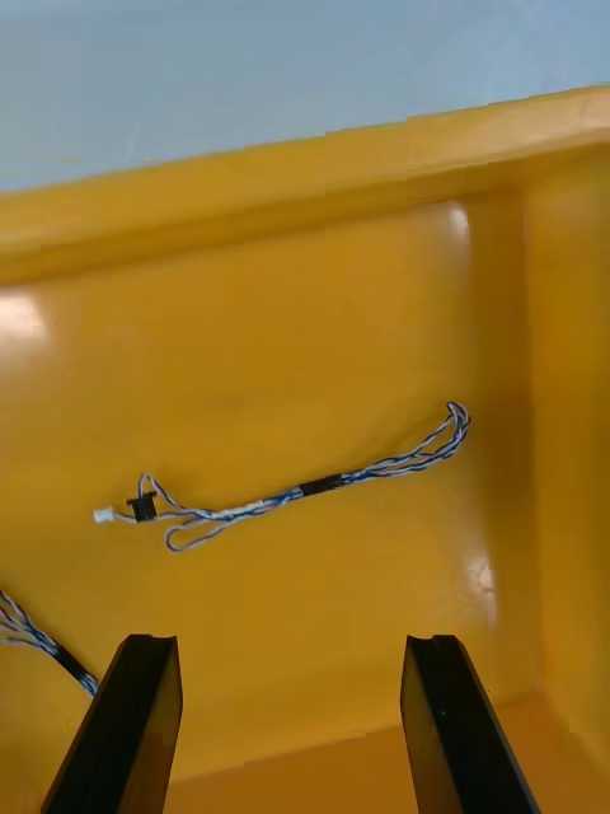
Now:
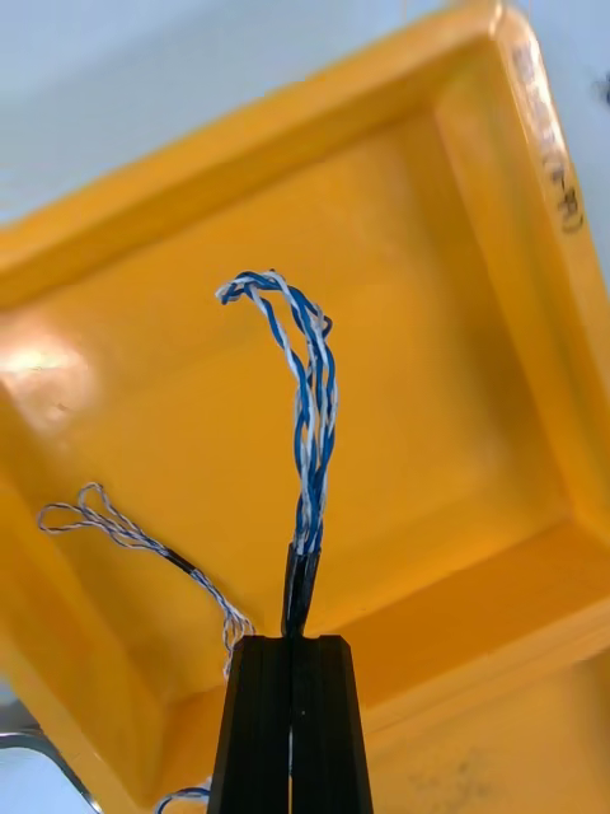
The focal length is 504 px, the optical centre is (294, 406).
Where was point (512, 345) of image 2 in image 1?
[533, 492]
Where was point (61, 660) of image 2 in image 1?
out of view
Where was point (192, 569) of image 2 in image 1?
[84, 674]
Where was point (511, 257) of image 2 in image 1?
[566, 400]
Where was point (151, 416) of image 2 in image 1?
[74, 485]
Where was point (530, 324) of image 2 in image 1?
[564, 481]
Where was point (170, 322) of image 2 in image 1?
[127, 375]
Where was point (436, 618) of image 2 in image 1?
[367, 790]
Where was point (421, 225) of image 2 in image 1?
[469, 332]
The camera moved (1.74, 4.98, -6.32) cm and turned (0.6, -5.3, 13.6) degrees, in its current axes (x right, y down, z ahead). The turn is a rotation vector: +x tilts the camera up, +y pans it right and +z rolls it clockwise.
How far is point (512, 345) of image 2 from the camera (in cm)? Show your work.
Same point in image 1: (533, 492)
Lens distortion: small
Corrected for the turn = (533, 492) rotated by (-0.6, 5.3, -13.6) degrees = (608, 435)
Parallax in x = 608 - 512 = 96 px
Pixels from centre = 608 - 294 = 314 px
Depth = (focal length * move right - pixels from centre * move ahead) / parallax = (504 * 1.74 - 314 * (-6.32)) / 96 = (876.96 - (-1984.48)) / 96 = 2861.44 / 96 = 29.8 cm
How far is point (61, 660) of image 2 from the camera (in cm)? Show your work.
Same point in image 1: out of view, so can't triangulate
Depth by eye ~ 26.9 cm
